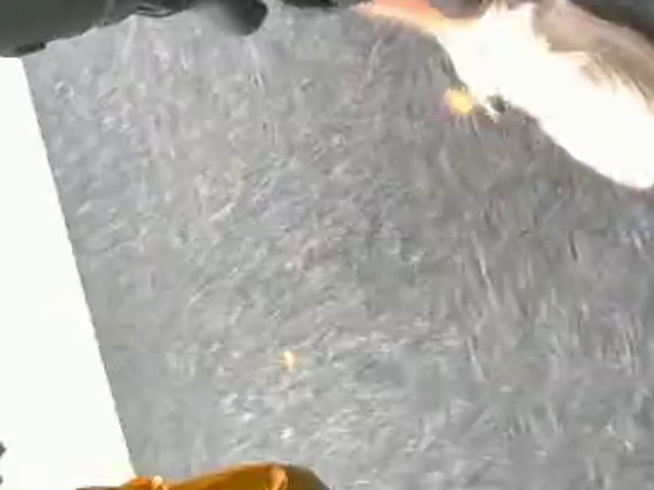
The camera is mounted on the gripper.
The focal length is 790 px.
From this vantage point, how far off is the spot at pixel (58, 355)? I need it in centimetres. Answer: 121.4 centimetres
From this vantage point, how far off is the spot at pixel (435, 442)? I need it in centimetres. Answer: 74.4 centimetres
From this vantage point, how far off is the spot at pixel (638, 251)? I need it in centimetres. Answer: 55.9 centimetres
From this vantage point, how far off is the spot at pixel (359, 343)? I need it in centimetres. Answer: 80.0 centimetres
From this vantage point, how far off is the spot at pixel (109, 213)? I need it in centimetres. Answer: 115.1 centimetres
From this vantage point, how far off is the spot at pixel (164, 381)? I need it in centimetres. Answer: 110.8 centimetres
